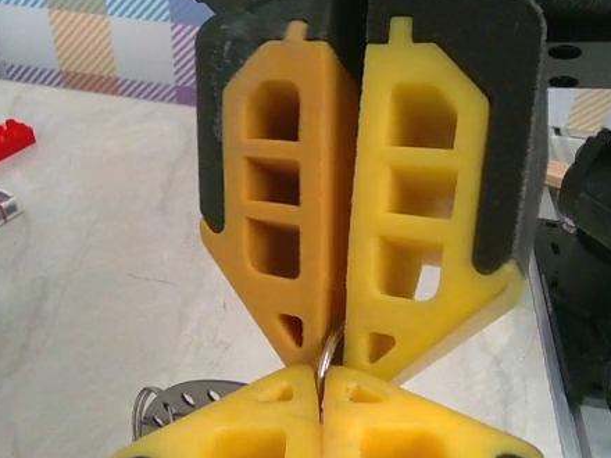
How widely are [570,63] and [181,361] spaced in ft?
1.104

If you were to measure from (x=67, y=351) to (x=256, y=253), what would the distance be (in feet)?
1.132

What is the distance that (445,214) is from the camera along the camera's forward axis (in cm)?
8.5

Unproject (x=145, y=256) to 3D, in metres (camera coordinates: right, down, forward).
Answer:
(-0.136, 0.023, 0.470)

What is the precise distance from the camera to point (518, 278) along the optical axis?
0.263ft

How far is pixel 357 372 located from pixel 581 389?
355 millimetres

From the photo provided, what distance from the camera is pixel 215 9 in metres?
0.118

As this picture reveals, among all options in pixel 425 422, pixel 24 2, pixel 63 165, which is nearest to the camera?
pixel 425 422

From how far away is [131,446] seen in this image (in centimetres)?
6.9

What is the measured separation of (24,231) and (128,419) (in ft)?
0.733

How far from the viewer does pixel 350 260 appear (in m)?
0.089

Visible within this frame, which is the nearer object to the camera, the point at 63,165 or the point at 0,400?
the point at 0,400

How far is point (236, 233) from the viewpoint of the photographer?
9.7 cm

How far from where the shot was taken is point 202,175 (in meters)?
0.098

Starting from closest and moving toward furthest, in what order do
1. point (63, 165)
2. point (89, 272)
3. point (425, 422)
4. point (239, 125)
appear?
point (425, 422)
point (239, 125)
point (89, 272)
point (63, 165)

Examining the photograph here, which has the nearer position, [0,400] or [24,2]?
[0,400]

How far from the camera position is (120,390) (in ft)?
1.217

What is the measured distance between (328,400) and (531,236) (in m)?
0.039

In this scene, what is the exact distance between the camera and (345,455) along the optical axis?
0.066 metres

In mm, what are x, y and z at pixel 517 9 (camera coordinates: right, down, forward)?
(29, -30, 72)

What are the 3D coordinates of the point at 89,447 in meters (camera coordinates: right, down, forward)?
(-0.131, 0.132, 0.340)

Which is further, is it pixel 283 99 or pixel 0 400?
pixel 0 400
